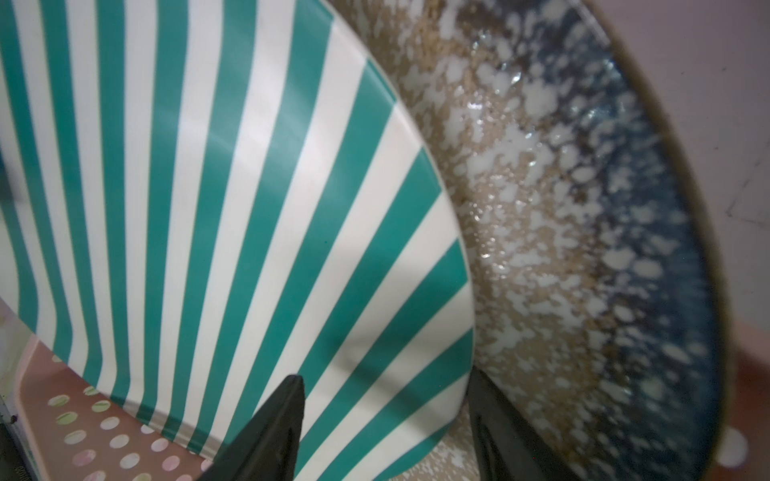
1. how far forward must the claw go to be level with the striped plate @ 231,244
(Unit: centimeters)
3.0
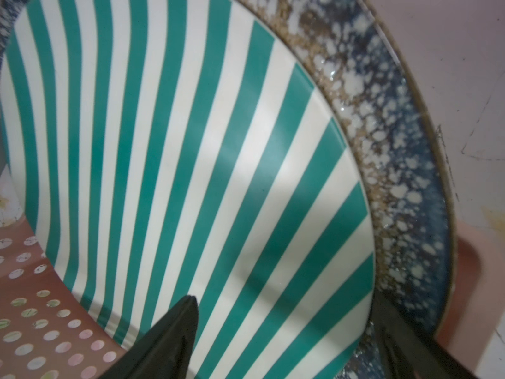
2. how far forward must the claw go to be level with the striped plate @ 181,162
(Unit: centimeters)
3.3
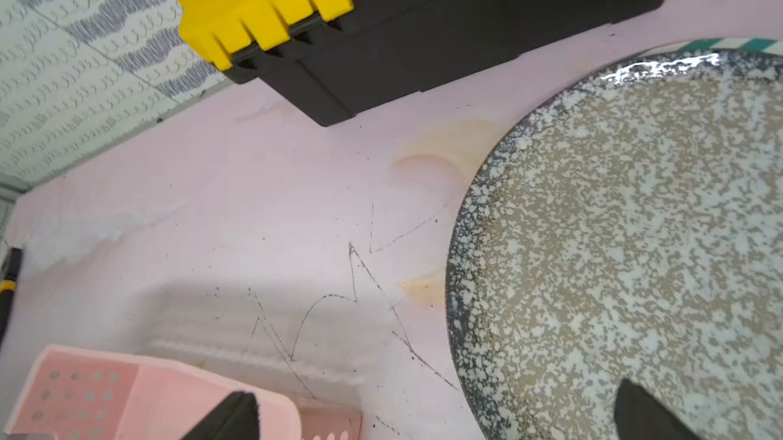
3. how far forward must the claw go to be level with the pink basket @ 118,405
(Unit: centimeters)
18.3
